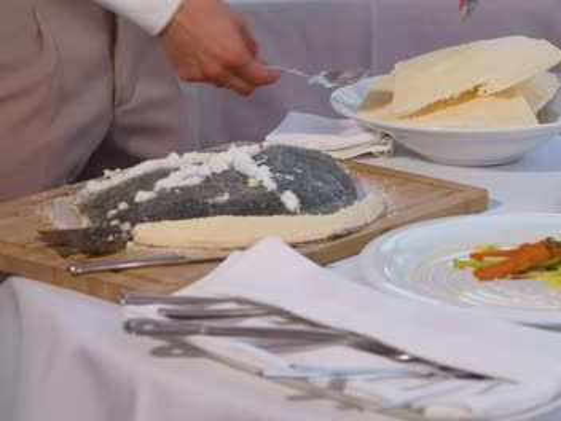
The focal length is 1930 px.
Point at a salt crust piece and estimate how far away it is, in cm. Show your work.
Location: (257, 228)
Edge pixels: (133, 238), (381, 212)
Size in the image = sqrt((381 - 133)^2 + (238 - 212)^2) = 249 px
Physical size ≈ 20.8 cm
Distance = focal length * physical size / size in the image = 1930 * 20.8 / 249 = 161.2 cm
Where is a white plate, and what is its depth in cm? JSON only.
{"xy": [531, 300], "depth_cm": 145.7}
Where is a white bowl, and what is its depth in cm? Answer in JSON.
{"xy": [488, 139], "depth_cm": 189.6}
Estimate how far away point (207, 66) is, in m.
2.019
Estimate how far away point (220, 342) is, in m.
1.353
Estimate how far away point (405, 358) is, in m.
1.327
